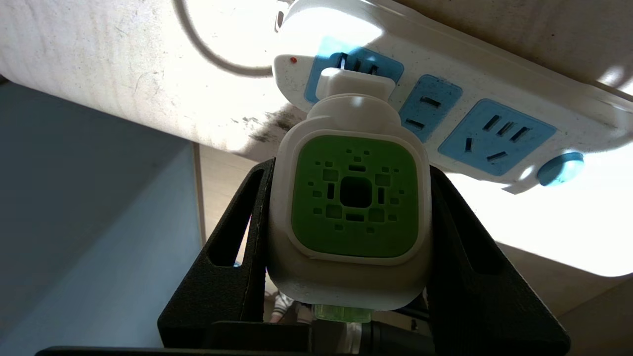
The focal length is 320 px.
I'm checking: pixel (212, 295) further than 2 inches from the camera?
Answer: Yes.
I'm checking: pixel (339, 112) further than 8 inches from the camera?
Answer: No.
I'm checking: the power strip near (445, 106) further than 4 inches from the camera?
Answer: Yes.
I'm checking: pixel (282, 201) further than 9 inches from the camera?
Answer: No.
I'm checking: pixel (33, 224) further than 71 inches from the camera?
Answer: No.
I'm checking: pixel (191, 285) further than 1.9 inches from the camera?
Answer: Yes.
